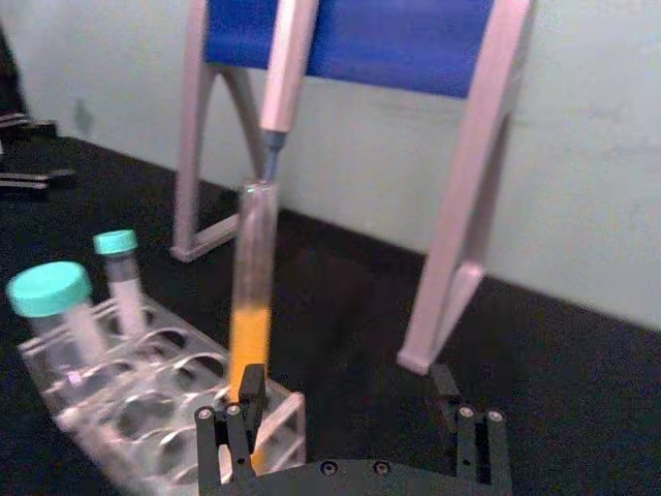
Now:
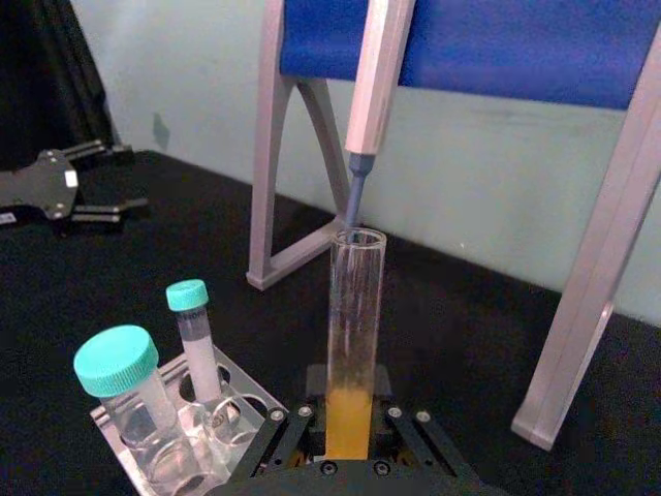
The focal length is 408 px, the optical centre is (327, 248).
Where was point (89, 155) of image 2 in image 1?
[10, 127]
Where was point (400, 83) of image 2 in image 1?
[309, 71]
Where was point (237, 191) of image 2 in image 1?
[162, 175]
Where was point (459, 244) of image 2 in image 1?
[366, 223]
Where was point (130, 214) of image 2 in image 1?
[56, 183]
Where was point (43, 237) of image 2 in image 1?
out of view
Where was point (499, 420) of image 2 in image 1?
[388, 357]
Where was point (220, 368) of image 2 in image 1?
[146, 311]
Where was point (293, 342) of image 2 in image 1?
[215, 304]
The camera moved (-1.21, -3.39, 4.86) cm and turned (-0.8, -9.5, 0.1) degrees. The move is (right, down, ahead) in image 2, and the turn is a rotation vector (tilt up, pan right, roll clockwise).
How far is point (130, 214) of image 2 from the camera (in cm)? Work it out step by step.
Same point in image 1: (56, 183)
Lens distortion: small
Corrected for the turn = (56, 183) rotated by (0.8, 9.5, -0.1) degrees = (144, 183)
Parallax in y = 183 - 214 = -31 px
Pixels from centre = 183 - 248 = -65 px
Depth = (focal length * move down - pixels from centre * move ahead) / parallax = (408 * (-3.39) - (-65) * 4.86) / (-31) = (-1383.12 - (-315.9)) / (-31) = -1067.22 / (-31) = 34.4 cm
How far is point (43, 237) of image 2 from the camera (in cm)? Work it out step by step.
Same point in image 1: out of view, so can't triangulate
Depth by eye ≈ 54.1 cm
